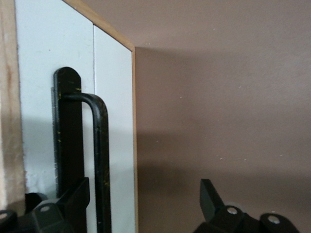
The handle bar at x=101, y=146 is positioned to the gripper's left.
